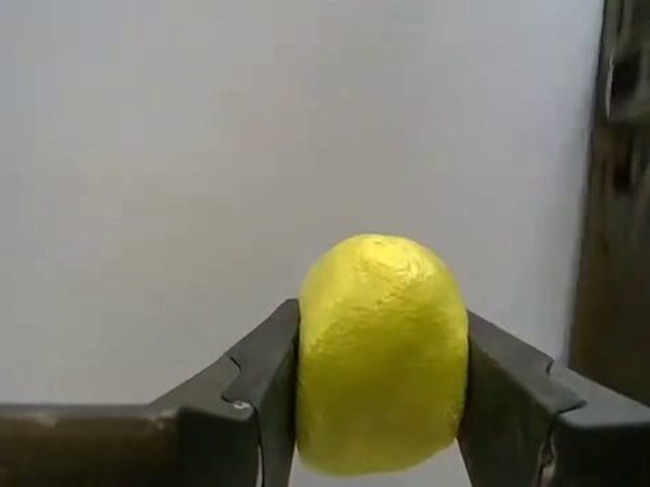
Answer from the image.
In this picture, how far from the camera is pixel [33, 210]? Answer: 179 millimeters
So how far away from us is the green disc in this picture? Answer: No green disc in view, so I can't say.
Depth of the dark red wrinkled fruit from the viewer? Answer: I don't see the dark red wrinkled fruit anywhere in the frame.
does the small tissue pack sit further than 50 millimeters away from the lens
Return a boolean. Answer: I can't find the small tissue pack in this picture.
Camera-to-pixel [396, 194] range? Answer: 228 millimeters
